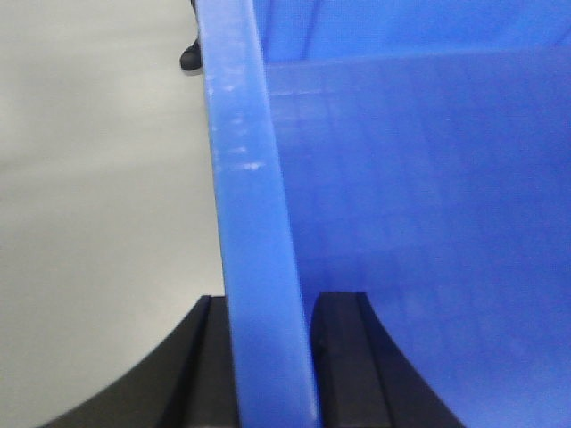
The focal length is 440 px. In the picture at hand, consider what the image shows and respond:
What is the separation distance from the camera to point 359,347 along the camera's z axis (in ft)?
0.304

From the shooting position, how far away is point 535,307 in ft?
0.882

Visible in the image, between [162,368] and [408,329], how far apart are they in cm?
20.4

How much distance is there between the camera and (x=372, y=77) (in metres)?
0.304

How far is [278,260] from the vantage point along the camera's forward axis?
0.108m

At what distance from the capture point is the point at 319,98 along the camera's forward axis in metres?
0.296

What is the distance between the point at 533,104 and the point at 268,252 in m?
0.280

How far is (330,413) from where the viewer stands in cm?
7.9

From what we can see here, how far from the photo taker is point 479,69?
314 millimetres

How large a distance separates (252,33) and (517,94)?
24.7cm

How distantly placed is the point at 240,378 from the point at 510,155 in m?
0.273

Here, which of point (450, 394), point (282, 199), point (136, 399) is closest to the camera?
point (136, 399)

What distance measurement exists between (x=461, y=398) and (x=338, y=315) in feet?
0.622

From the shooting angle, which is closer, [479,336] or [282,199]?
[282,199]

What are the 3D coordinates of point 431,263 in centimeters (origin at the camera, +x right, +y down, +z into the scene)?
(9.5, 4.1, 26.8)

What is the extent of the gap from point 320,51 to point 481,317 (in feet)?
0.624

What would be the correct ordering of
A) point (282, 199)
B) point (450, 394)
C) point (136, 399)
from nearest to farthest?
point (136, 399), point (282, 199), point (450, 394)

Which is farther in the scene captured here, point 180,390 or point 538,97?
point 538,97

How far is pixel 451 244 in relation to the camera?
0.895 feet

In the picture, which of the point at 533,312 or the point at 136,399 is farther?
the point at 533,312

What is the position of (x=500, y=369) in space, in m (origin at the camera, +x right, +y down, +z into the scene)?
(0.129, 0.100, 0.255)

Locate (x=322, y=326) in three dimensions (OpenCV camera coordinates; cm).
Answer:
(1.1, 3.0, 10.1)

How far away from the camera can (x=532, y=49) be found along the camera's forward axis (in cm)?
31.9
